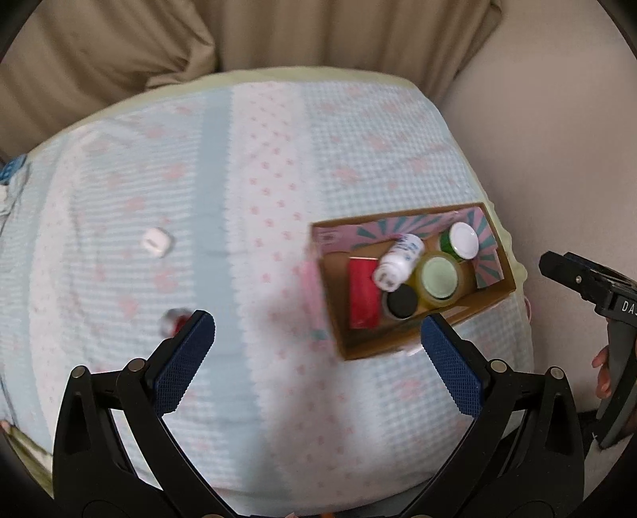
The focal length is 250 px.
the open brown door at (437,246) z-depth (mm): not in view
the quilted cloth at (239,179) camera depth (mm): 392
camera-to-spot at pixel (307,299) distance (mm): 336
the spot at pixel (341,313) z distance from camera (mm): 321
